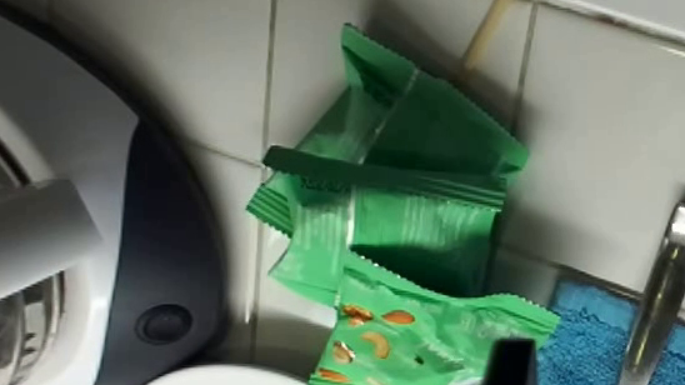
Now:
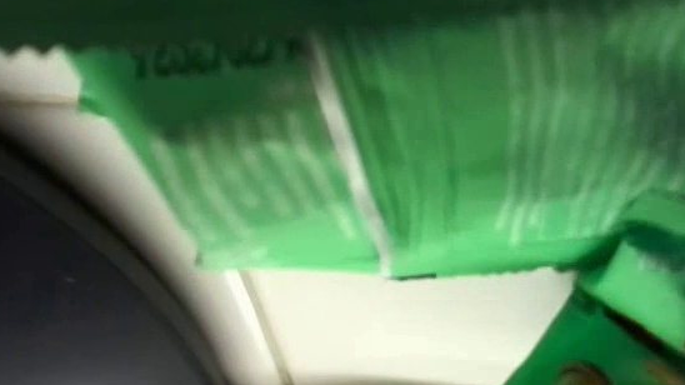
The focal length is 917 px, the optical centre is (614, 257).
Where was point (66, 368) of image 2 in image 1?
[170, 261]
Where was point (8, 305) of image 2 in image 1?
[162, 224]
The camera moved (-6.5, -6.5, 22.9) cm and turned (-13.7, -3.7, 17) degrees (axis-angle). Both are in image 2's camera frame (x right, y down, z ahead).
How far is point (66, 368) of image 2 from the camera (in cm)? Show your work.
In image 1: (170, 261)
Lens distortion: small
With the camera's turn undone = (170, 261) rotated by (13.7, 3.7, -17) degrees = (224, 165)
Disparity in y = 165 - 368 = -203 px
Pixels from centre = 165 - 257 = -92 px
Depth = (focal length · move down - pixels from centre · move ahead) / disparity = (917 · (-6.5) - (-92) · 22.9) / (-203) = (-5960.5 - (-2106.8)) / (-203) = -3853.7 / (-203) = 19.0 cm
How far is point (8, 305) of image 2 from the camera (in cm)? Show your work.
In image 1: (162, 224)
Lens distortion: small
With the camera's turn undone = (162, 224) rotated by (13.7, 3.7, -17) degrees = (203, 132)
Disparity in x = 203 - 8 = 195 px
Pixels from centre = 203 - 614 = -411 px
Depth = (focal length · move right - pixels from centre · move ahead) / disparity = (917 · (-6.5) - (-411) · 22.9) / 195 = (-5960.5 - (-9411.9)) / 195 = 3451.4 / 195 = 17.7 cm
